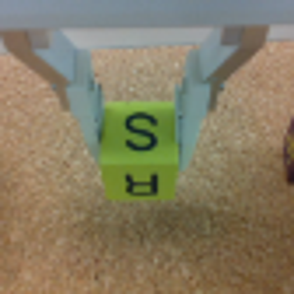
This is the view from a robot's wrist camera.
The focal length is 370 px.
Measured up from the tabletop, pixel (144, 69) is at 0.0 inches.
